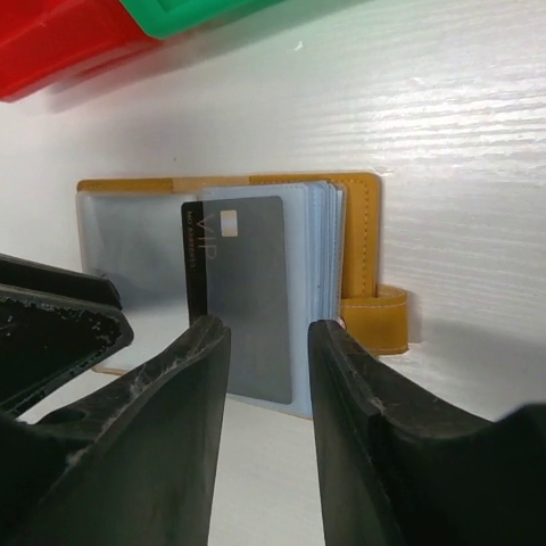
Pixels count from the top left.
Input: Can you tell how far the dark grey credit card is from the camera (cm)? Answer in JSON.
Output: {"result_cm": 21.0}
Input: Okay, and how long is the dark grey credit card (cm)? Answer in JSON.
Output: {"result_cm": 8.6}
